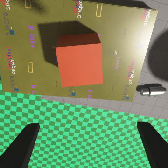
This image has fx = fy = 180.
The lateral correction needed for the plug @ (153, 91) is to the right.
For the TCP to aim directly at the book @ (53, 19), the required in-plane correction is 4.2 cm left and 4.4 cm up.
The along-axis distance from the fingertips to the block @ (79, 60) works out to 9.8 cm.
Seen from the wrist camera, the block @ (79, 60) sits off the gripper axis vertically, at 0.8 cm up.
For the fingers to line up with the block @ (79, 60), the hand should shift 0.8 cm left.
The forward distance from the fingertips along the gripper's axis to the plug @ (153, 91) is 16.5 cm.
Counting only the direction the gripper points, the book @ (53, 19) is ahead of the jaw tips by 14.5 cm.
